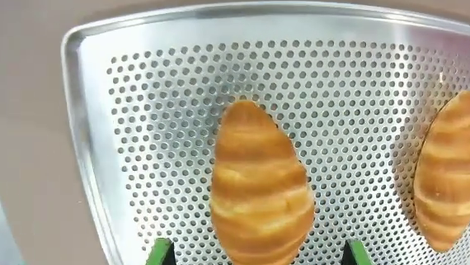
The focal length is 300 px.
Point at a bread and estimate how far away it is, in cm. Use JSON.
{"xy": [262, 202], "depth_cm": 17.2}
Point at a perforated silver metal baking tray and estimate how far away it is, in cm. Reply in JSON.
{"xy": [354, 80], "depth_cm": 19.8}
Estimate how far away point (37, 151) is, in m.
0.189
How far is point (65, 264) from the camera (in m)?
0.226
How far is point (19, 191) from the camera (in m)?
0.197
